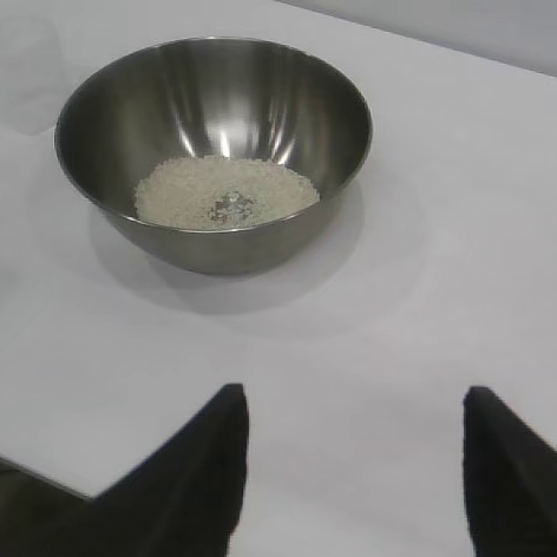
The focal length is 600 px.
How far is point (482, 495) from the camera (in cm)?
10.7
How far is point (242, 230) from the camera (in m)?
0.357
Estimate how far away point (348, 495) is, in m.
0.341
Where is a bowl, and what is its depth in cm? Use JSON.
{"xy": [251, 99], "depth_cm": 50.6}
